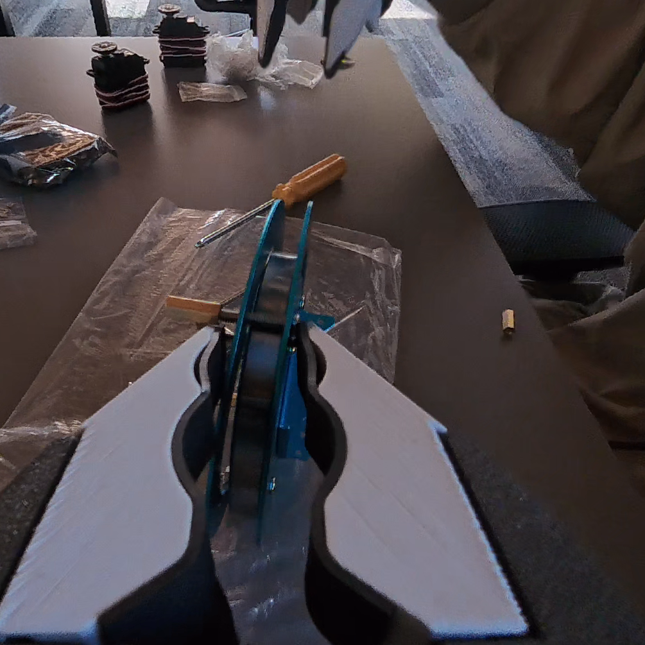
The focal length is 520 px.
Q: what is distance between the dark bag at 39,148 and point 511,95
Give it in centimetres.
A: 36.2 cm.
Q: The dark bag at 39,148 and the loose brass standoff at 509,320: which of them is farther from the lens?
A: The dark bag.
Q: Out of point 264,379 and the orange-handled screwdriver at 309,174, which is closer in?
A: Point 264,379.
